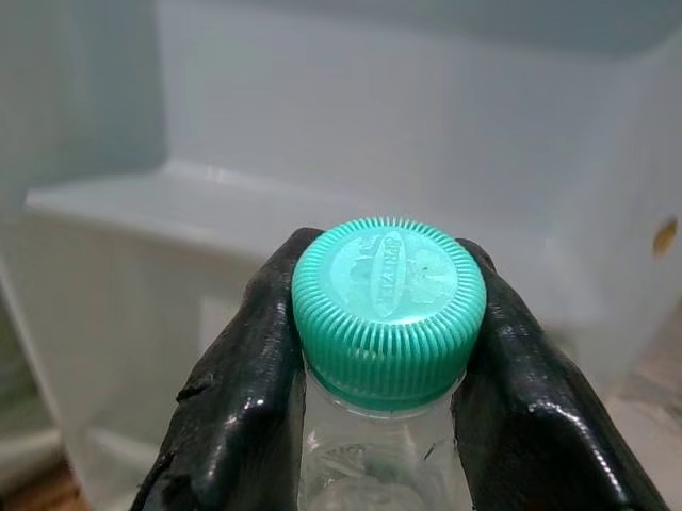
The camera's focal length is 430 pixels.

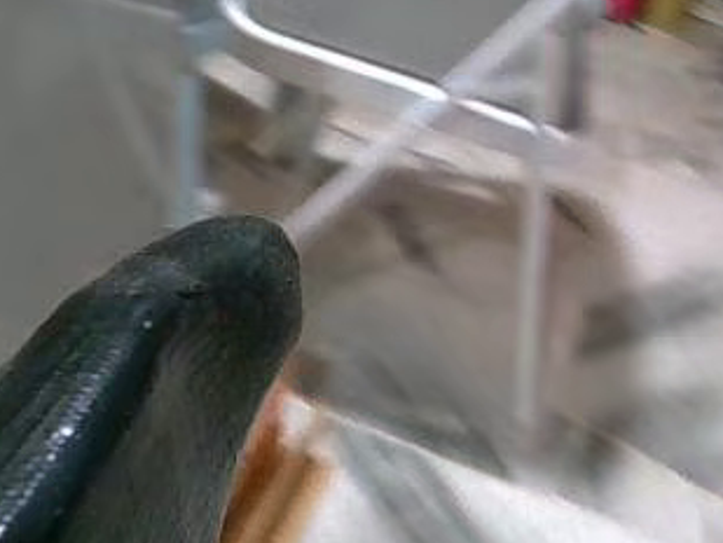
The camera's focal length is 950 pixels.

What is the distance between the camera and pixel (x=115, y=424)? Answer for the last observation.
2.7 inches

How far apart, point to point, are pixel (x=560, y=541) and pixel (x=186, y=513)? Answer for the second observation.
40.7 inches

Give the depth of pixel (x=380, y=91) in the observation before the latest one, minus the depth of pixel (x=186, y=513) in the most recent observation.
5.0 inches

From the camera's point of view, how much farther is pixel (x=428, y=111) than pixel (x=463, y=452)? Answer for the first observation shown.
5.3 inches

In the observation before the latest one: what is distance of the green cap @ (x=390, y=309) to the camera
2.6 inches

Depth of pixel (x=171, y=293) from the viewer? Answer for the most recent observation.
3.1 inches

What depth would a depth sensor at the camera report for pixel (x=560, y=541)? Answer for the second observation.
41.4 inches

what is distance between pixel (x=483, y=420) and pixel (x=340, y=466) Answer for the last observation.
7.5 inches

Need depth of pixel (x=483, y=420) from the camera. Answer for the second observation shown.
46.0 inches

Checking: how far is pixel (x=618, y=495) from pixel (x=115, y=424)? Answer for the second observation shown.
44.0 inches

